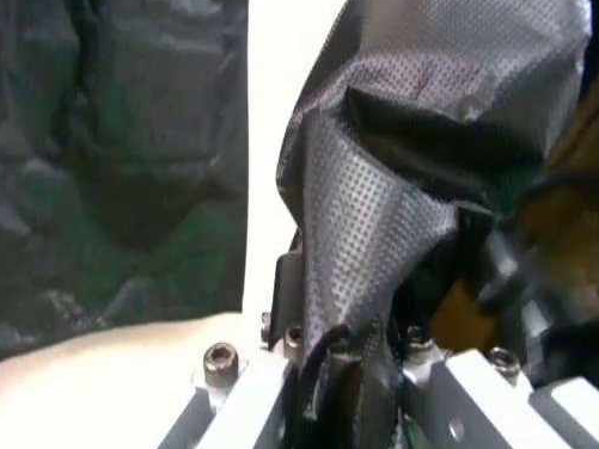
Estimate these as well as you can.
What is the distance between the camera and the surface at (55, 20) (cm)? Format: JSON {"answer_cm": 29.8}
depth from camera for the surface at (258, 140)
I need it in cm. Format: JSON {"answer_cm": 43.6}
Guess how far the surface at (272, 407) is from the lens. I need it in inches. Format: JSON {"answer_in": 2.9}
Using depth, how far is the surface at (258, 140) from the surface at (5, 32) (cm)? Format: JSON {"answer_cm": 23.0}
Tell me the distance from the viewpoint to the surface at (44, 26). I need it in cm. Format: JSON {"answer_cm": 29.5}
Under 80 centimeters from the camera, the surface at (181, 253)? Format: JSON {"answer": true}
